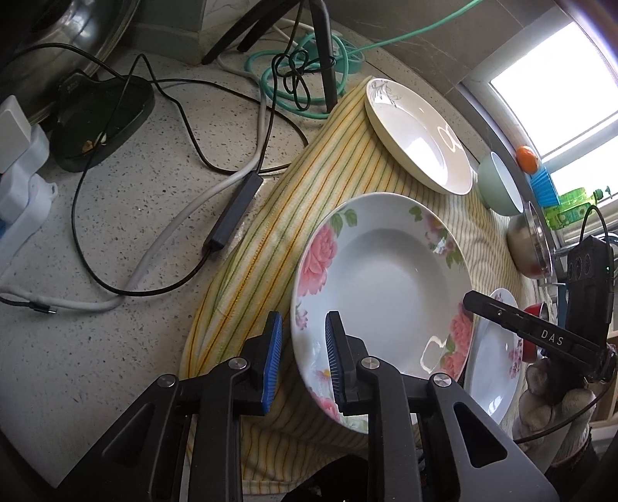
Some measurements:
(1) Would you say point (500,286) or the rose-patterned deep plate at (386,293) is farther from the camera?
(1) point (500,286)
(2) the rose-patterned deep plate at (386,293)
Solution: (1)
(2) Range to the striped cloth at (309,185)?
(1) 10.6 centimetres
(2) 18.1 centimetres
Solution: (2)
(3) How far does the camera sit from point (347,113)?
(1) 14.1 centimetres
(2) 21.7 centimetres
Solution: (2)
